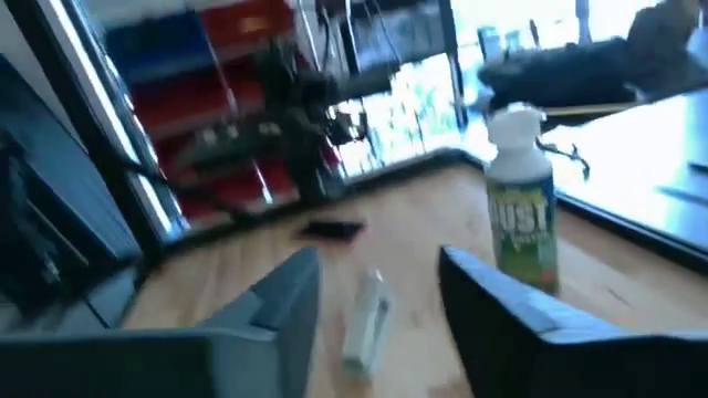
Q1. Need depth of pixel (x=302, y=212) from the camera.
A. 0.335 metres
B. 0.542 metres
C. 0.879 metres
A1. C.

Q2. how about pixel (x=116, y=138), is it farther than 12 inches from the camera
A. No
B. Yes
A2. B.

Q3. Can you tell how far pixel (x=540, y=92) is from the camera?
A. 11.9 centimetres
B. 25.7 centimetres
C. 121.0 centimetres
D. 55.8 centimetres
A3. C.

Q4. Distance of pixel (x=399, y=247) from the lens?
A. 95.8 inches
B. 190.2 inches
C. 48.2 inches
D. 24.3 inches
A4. D.

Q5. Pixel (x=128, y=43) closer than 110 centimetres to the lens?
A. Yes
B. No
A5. B.

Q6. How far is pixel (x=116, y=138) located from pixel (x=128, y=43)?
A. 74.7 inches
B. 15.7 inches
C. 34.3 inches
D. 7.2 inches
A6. A.

